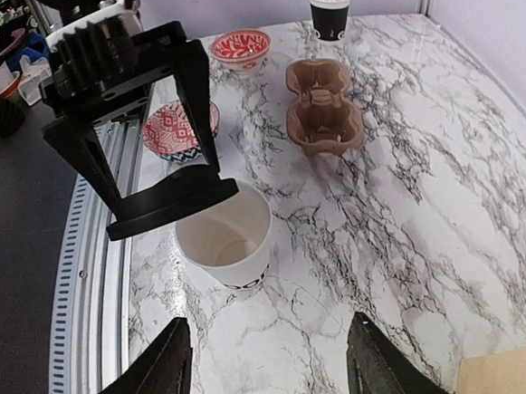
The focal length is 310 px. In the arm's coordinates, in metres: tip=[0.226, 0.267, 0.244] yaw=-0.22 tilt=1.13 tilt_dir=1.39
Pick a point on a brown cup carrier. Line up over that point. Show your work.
Brown cup carrier: at (324, 122)
Going straight down, the gripper lands at: (287, 368)
Gap right in the picture ~ 0.072 m
Gap up in the picture ~ 0.334 m
Picture right, in the arm's axes = (cos(yaw), sin(yaw)) = (cos(-0.22), sin(-0.22)) = (0.976, -0.218)
Picture up, in the arm's axes = (-sin(yaw), cos(yaw)) = (0.218, 0.976)
Move = gap right * picture right + gap up * picture up = 0.072 * (0.976, -0.218) + 0.334 * (0.218, 0.976) = (0.143, 0.310) m
New position = tip + move = (0.226, 0.267) + (0.143, 0.310) = (0.369, 0.577) m
Length of the move = sqrt(0.143**2 + 0.310**2) = 0.341 m
Lined up before moving (within 0.02 m)? 0.341 >= 0.02, so no
